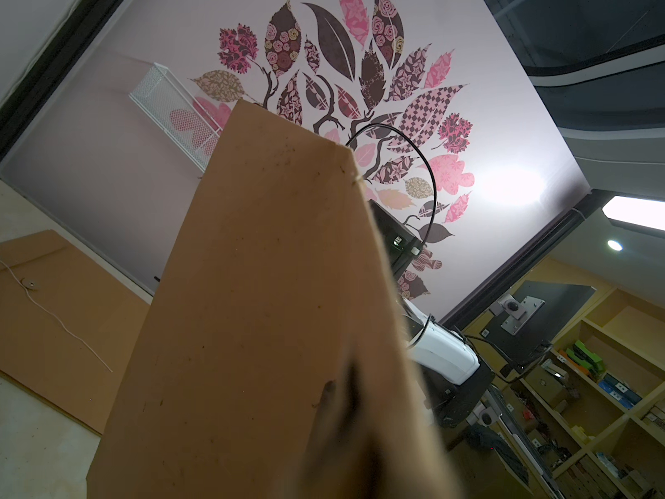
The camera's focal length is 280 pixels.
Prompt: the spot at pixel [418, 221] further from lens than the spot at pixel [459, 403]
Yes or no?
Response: Yes

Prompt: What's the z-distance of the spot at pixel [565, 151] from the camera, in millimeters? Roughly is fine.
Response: 656 millimetres

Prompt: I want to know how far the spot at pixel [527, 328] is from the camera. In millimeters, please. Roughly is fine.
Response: 660 millimetres

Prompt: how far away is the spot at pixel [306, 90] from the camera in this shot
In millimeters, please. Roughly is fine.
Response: 586 millimetres

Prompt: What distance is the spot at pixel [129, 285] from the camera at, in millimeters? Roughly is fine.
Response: 593 millimetres

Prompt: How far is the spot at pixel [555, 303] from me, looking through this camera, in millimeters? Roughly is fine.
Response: 639 millimetres

